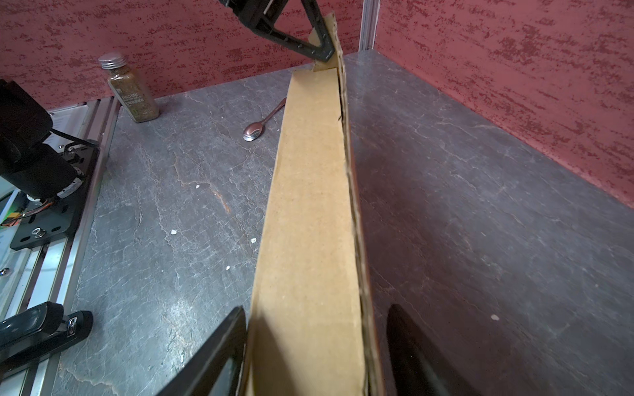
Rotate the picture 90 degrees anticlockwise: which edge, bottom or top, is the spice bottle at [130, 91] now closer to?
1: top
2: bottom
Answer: 2
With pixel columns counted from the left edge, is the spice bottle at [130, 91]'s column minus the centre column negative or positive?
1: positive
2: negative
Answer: 2
